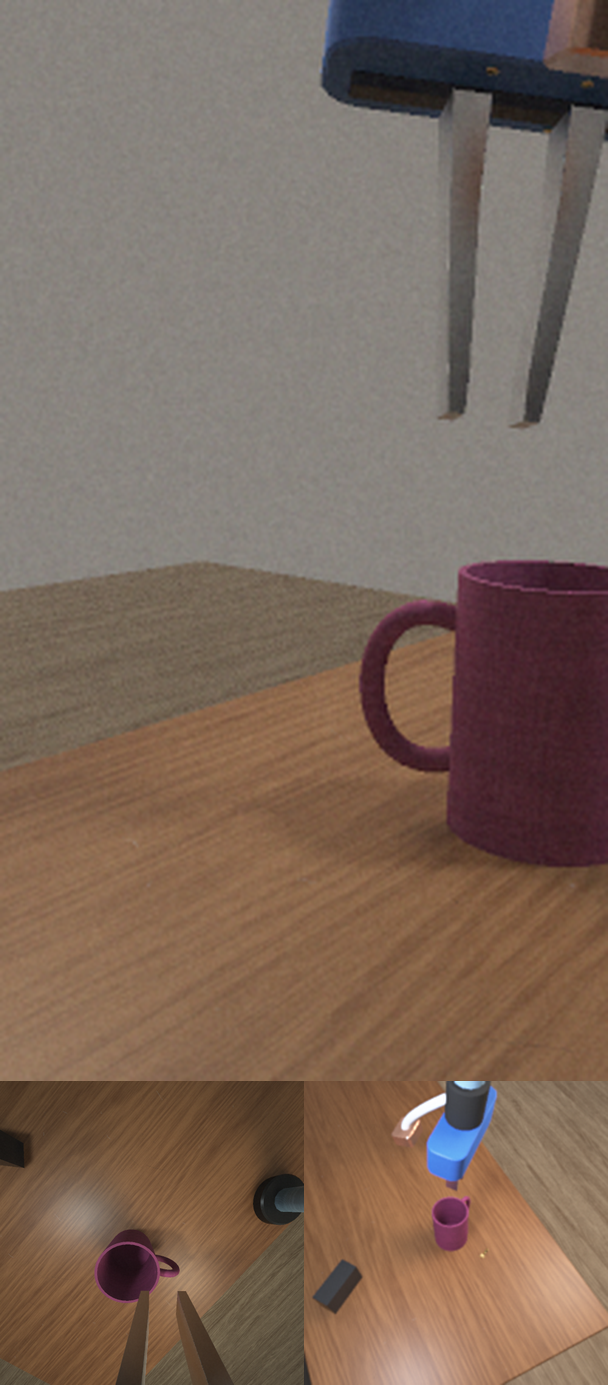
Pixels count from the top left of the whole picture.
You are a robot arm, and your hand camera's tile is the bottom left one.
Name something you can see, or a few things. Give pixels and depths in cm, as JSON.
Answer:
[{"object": "mug", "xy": [130, 1267], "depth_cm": 26.8}]

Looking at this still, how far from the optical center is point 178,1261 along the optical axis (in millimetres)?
280

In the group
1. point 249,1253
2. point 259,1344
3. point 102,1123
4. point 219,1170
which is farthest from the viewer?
point 259,1344

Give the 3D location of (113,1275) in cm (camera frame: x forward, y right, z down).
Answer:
(21.6, -5.6, 6.3)

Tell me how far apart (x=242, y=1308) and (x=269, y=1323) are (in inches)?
14.57

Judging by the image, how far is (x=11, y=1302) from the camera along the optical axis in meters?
0.26

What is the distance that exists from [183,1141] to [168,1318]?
13.08 inches

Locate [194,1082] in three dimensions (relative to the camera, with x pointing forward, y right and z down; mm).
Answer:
(233, 67, -239)

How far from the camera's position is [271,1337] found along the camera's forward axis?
152.0 centimetres

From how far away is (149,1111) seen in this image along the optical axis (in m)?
0.23

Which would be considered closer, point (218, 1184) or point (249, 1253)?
point (218, 1184)

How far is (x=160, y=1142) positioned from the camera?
9.55 inches

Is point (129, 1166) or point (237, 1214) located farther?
point (237, 1214)

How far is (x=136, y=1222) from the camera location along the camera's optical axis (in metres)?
0.26

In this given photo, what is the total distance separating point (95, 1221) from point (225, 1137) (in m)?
0.27

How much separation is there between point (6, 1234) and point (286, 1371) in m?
2.69

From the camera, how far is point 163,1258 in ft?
0.80

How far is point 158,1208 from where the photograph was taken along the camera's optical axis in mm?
260
